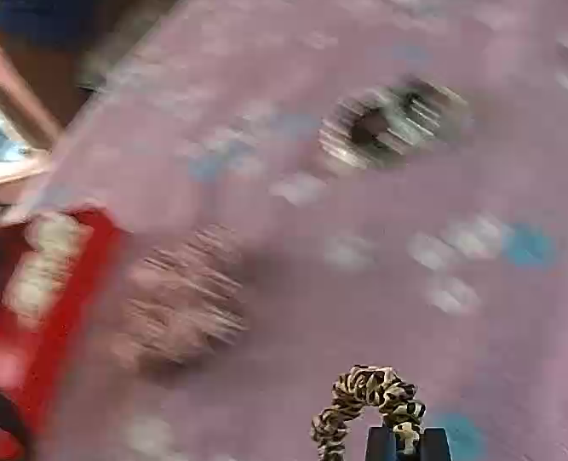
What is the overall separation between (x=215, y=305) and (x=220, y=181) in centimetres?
13.2

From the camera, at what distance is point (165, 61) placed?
63.5cm

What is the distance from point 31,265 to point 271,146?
22.1cm

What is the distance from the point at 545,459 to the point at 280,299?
6.38 inches

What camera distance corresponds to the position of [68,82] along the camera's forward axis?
1836 millimetres

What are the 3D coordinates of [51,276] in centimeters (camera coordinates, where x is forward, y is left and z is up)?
(38.1, 18.4, -3.0)

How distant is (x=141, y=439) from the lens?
272 mm

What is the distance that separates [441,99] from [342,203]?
0.091m

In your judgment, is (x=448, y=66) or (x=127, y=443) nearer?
(x=127, y=443)

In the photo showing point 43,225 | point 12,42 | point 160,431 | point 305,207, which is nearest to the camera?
point 160,431

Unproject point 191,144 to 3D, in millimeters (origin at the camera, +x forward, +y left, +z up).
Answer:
(451, 82, 76)

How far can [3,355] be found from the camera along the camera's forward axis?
39.7 centimetres

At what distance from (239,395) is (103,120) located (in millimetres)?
459

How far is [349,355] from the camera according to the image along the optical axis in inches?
9.45

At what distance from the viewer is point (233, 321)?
0.936ft

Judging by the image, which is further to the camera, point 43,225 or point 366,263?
point 43,225

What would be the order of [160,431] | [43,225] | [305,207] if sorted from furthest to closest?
[43,225] > [305,207] > [160,431]

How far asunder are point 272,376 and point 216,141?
0.771 ft

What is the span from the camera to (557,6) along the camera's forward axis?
34.5 cm

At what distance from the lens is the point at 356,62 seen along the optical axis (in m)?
0.411

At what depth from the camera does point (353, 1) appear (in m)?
0.500

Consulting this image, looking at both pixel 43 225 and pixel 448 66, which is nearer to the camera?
pixel 448 66

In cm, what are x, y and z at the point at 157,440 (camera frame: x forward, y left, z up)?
(26.6, 7.3, -11.1)
